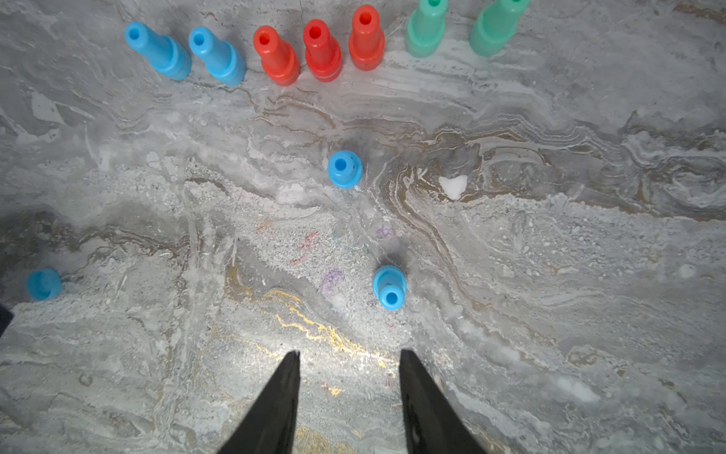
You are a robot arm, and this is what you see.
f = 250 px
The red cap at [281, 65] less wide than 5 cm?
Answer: Yes
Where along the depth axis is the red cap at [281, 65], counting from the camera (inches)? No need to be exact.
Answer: 7 in
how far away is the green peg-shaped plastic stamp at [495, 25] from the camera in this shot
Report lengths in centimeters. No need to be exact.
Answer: 17 cm
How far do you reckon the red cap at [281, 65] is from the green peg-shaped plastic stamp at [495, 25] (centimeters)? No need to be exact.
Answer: 15 cm
